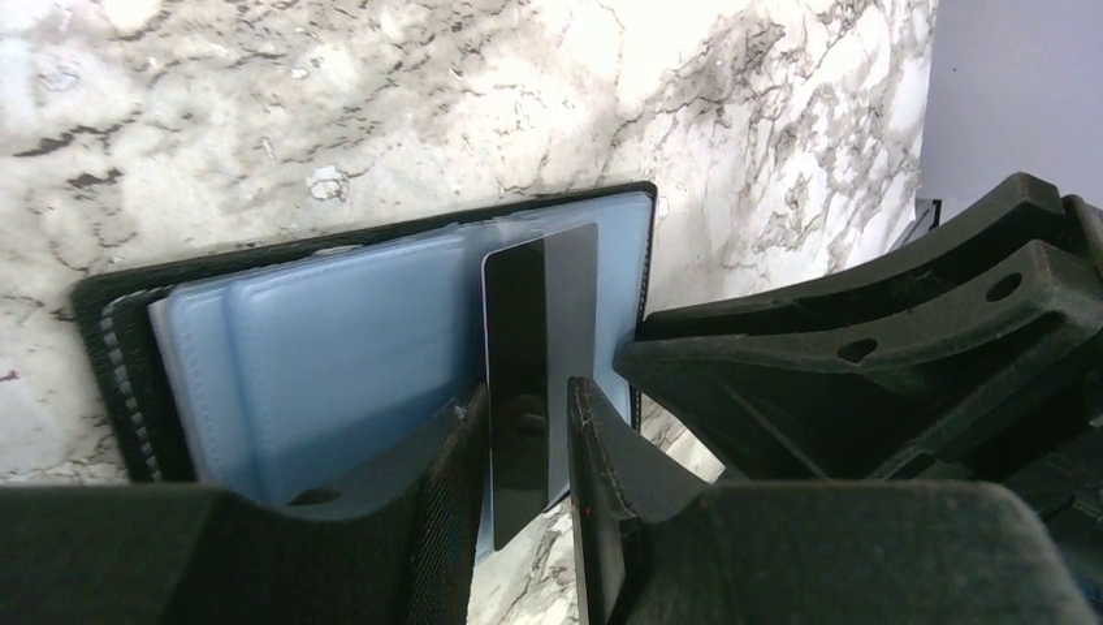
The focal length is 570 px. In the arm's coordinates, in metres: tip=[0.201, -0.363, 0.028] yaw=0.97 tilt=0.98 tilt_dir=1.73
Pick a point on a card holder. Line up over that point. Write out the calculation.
Card holder: at (325, 339)
Spot straight below the gripper: (508, 381)
Gap right in the image ≈ -0.047 m
Gap up in the image ≈ 0.022 m
Image right, in the arm's axes = (cos(yaw), sin(yaw)) = (cos(0.97), sin(0.97)) = (0.565, 0.825)
Image up, in the arm's axes = (-sin(yaw), cos(yaw)) = (-0.825, 0.565)
Move = gap right · image right + gap up · image up = -0.047 · (0.565, 0.825) + 0.022 · (-0.825, 0.565) = (-0.045, -0.026) m
Goal = tip + move = (0.201, -0.363) + (-0.045, -0.026) = (0.156, -0.389) m
Length of the move = √((-0.045)² + (-0.026)²) = 0.052 m
Already lined up (within 0.02 m)? 0.052 ≥ 0.02, so no
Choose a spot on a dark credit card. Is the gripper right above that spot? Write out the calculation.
Dark credit card: at (520, 313)
Spot straight below the gripper: (508, 381)
Gap right in the image ≈ 0.006 m
Gap up in the image ≈ 0.018 m
Image right, in the arm's axes = (cos(yaw), sin(yaw)) = (cos(0.97), sin(0.97)) = (0.565, 0.825)
Image up, in the arm's axes = (-sin(yaw), cos(yaw)) = (-0.825, 0.565)
Move = gap right · image right + gap up · image up = 0.006 · (0.565, 0.825) + 0.018 · (-0.825, 0.565) = (-0.011, 0.015) m
Goal = tip + move = (0.201, -0.363) + (-0.011, 0.015) = (0.190, -0.348) m
Length of the move = √((-0.011)² + 0.015²) = 0.019 m
Lined up (within 0.02 m)? 0.019 < 0.02, so yes
